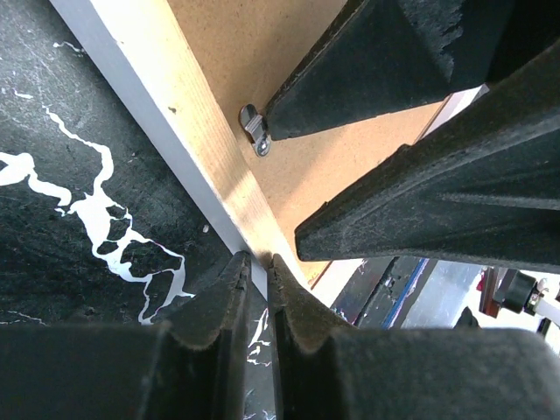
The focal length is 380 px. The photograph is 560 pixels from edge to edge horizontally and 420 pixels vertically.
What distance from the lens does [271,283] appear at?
124 millimetres

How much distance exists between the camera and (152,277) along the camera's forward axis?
0.434 ft

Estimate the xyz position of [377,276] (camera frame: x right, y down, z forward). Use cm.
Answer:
(8.1, 5.5, 31.8)

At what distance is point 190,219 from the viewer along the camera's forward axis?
0.448 feet

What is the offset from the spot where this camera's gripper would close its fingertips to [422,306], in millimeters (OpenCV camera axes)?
(191, 105, 342)

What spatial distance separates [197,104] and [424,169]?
0.189ft

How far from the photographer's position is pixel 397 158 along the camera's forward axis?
8.2cm

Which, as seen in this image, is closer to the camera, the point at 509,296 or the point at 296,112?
the point at 296,112

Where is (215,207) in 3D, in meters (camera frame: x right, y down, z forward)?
(-0.021, -0.001, 0.120)

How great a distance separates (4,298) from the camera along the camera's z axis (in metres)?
0.096

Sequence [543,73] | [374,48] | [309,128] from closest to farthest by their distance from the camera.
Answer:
1. [543,73]
2. [374,48]
3. [309,128]

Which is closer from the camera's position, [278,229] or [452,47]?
[452,47]

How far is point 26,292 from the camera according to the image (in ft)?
0.326

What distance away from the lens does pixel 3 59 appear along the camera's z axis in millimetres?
78

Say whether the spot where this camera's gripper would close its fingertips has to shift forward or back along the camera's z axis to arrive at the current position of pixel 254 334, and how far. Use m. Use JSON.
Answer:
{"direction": "forward", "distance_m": 0.050}

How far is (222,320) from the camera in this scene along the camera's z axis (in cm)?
8.0

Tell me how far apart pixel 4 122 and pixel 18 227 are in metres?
0.027

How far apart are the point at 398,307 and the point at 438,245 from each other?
0.322 meters

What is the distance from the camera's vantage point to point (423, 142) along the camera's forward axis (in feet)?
0.258

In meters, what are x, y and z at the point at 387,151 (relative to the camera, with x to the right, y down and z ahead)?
(0.061, -0.033, 0.221)

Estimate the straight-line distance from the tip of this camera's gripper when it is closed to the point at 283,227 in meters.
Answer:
0.022

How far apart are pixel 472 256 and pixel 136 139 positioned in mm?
98

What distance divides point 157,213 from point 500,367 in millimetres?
110

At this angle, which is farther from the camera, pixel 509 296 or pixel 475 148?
pixel 509 296

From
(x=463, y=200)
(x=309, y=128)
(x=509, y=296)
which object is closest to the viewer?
(x=463, y=200)

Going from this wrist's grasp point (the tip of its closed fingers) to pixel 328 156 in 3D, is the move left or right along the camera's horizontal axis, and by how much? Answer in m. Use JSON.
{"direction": "right", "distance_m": 0.031}

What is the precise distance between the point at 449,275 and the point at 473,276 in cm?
25.5
